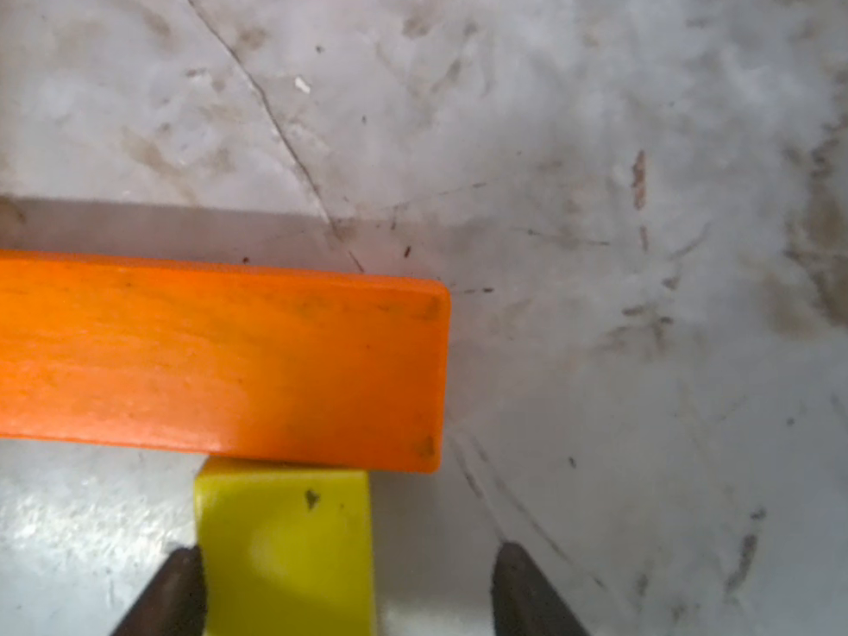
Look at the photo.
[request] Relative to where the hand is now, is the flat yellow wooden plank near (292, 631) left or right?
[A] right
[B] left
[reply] B
